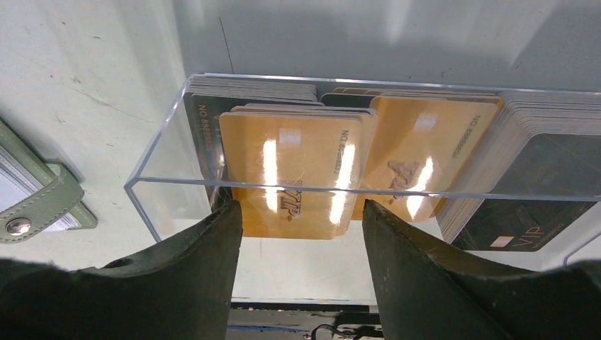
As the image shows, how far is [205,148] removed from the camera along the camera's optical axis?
140 millimetres

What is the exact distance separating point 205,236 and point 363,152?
7.0 centimetres

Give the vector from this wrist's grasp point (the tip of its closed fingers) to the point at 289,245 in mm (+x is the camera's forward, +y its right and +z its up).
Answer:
(88, -10, -41)

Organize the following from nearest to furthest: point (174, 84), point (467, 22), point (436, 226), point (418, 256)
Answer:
point (418, 256), point (467, 22), point (174, 84), point (436, 226)

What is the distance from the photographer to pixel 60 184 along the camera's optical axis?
0.166 metres

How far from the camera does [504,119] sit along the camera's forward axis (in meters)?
0.127

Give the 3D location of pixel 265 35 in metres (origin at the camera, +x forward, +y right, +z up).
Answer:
(0.119, -0.015, 0.053)

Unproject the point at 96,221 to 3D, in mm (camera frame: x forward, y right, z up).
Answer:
(213, -146, -35)

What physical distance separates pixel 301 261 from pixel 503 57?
20.0 cm

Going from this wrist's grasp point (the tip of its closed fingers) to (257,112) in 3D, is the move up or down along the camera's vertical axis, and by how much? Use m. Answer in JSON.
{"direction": "up", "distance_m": 0.039}

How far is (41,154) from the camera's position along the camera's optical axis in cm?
16.7

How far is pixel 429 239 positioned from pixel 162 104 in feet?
0.419

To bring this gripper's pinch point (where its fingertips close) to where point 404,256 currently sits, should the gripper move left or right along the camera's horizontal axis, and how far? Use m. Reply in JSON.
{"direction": "right", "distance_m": 0.030}

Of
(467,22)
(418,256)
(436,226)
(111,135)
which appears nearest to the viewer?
(418,256)

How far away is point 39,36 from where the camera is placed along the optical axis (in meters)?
0.120

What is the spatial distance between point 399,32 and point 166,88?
0.102 meters

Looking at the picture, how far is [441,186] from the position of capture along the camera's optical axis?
16.2 centimetres

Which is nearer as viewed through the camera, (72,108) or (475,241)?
(72,108)

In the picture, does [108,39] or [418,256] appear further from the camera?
[108,39]

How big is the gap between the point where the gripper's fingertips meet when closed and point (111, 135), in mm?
105

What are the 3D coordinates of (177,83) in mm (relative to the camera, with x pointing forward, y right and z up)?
(134, -56, 39)

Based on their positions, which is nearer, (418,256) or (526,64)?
(418,256)

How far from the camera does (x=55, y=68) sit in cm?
13.0

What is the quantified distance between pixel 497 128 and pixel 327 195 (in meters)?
0.080

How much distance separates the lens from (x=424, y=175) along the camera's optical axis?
6.14 inches

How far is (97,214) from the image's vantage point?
20.9 cm

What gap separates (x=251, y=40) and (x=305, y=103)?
0.107ft
